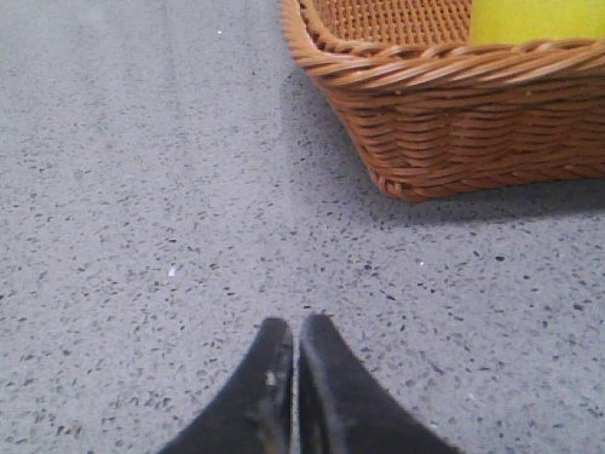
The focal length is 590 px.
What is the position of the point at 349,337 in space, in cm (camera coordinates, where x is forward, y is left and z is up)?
(18.1, -1.4, -3.3)

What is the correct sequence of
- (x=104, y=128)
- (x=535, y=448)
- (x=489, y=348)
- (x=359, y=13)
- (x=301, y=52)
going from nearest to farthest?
(x=535, y=448), (x=489, y=348), (x=301, y=52), (x=104, y=128), (x=359, y=13)

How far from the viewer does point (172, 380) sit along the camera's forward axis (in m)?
0.171

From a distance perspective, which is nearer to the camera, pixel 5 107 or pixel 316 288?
pixel 316 288

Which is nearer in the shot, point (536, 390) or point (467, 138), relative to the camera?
point (536, 390)

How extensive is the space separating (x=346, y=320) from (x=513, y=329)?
0.049m

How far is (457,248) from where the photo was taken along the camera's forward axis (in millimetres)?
212

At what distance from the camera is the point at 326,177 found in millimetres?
256

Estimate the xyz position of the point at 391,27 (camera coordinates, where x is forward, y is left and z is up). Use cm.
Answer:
(37.7, -5.6, 12.6)

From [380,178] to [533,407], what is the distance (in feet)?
0.343

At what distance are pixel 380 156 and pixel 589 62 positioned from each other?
7.4cm

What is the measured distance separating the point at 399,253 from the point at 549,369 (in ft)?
0.206

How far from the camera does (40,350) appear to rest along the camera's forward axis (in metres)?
0.184

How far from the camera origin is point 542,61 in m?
0.175

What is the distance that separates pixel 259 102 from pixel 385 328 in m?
0.179

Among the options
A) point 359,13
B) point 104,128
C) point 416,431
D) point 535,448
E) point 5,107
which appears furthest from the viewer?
point 359,13

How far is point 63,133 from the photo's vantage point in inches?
12.09

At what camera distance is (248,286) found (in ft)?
0.664

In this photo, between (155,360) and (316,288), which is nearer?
(155,360)

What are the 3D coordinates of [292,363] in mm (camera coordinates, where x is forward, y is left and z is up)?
(93, 2, -21)

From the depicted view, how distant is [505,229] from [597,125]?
46mm

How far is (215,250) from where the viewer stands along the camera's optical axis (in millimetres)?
219

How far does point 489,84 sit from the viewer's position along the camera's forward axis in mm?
176
